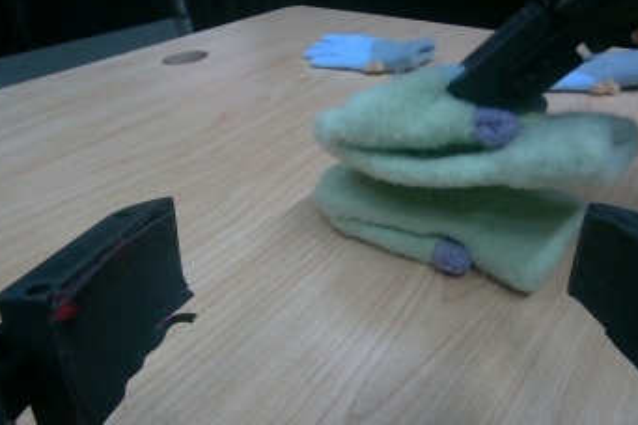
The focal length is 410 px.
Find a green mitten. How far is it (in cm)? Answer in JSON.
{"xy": [500, 230], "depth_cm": 16.2}
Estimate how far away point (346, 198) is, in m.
0.184
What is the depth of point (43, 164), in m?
0.267
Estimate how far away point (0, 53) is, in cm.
134.1
